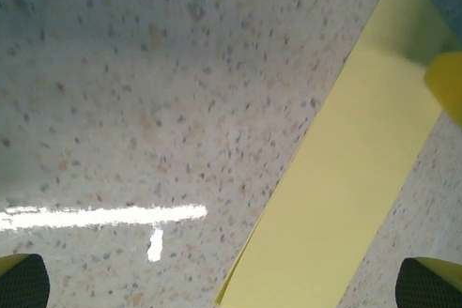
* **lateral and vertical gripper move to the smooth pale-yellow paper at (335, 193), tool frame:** Right by 62 mm, down by 44 mm
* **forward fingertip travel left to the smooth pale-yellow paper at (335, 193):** 98 mm
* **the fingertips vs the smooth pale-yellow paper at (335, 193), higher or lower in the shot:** Lower
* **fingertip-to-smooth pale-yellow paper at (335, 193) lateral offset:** Right by 62 mm
